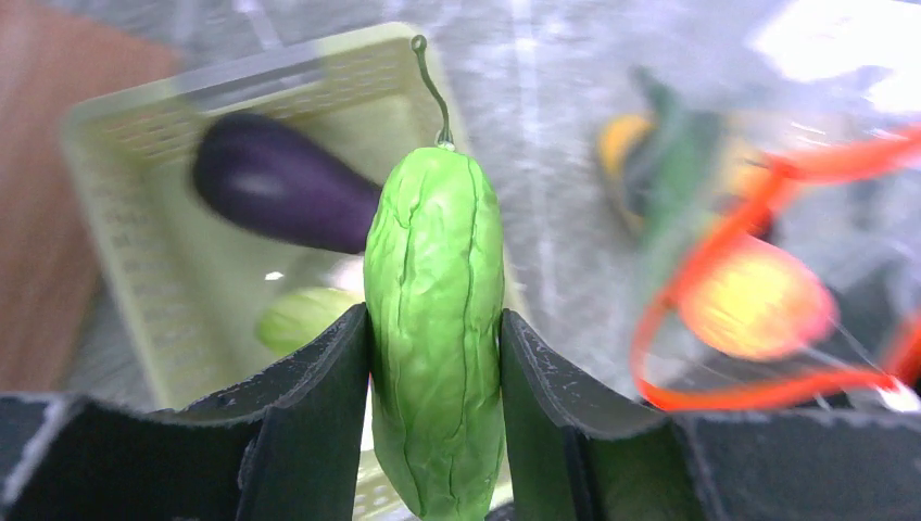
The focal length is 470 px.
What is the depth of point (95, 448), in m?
0.038
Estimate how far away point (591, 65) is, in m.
0.393
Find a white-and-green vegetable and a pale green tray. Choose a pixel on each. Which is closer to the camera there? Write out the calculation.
White-and-green vegetable: at (432, 252), depth ≈ 12.2 cm
Pale green tray: at (193, 270), depth ≈ 32.5 cm
Compare the depths: 12.2 < 32.5
Answer: white-and-green vegetable
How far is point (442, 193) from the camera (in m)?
0.125
